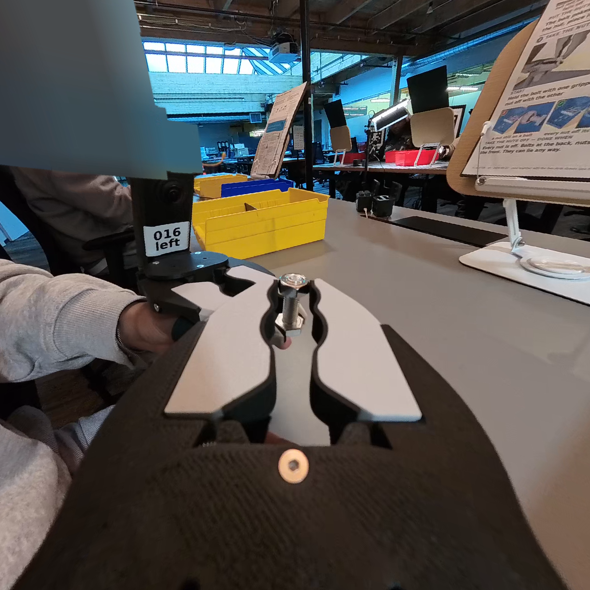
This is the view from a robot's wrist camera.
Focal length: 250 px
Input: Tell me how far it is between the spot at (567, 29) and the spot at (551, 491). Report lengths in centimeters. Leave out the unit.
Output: 52.2
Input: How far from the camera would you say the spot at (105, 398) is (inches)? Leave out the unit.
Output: 41.4
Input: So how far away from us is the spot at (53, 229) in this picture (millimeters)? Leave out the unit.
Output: 843
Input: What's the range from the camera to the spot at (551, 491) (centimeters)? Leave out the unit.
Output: 16.0
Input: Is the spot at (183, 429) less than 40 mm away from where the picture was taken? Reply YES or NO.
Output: NO.
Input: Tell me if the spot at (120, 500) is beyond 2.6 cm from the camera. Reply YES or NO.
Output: YES.
